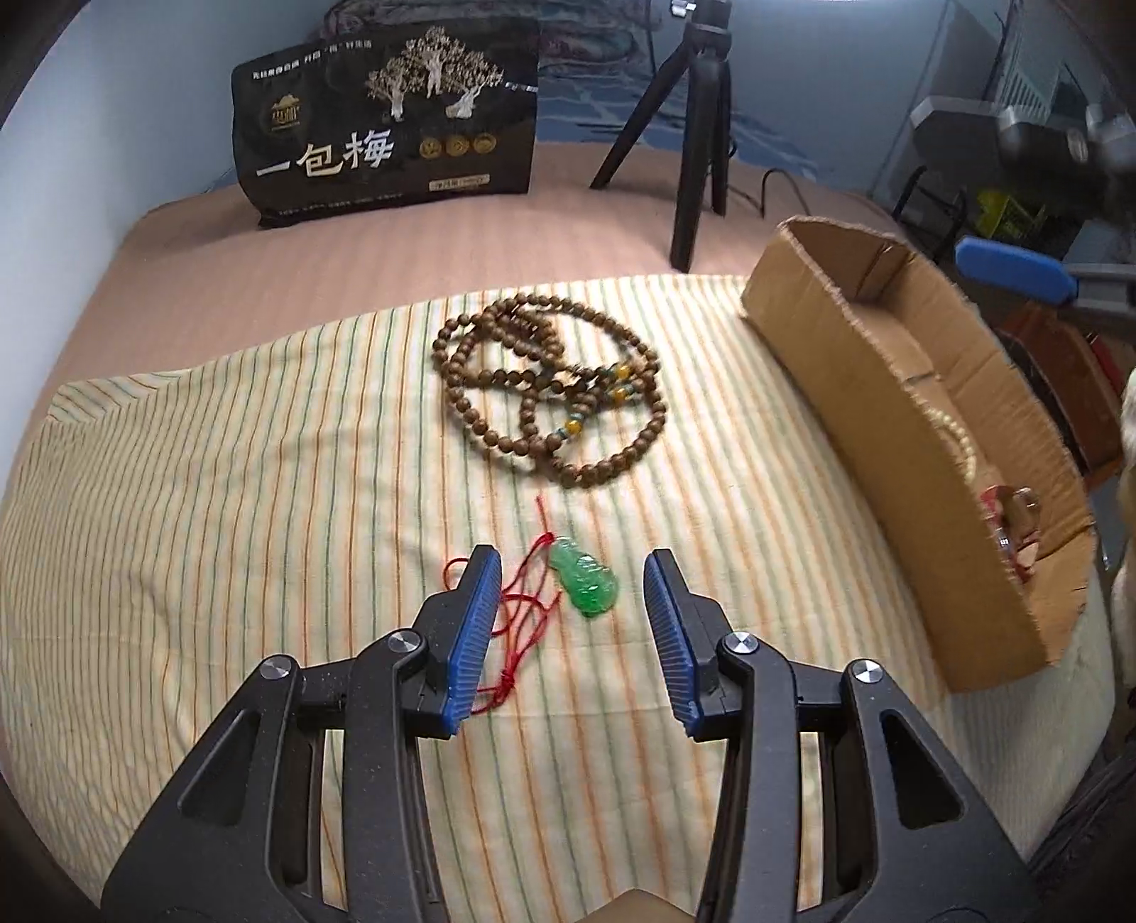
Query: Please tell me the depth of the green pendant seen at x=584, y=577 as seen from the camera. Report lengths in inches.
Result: around 5.8in
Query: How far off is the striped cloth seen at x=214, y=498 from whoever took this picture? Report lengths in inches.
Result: around 5.7in
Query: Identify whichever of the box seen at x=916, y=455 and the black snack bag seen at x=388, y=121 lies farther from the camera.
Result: the black snack bag
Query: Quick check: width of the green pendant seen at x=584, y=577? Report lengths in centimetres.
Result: around 1.7cm
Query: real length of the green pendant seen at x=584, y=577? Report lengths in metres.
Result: around 0.031m
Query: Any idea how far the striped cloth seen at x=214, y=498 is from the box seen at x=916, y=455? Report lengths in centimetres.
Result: around 29.7cm
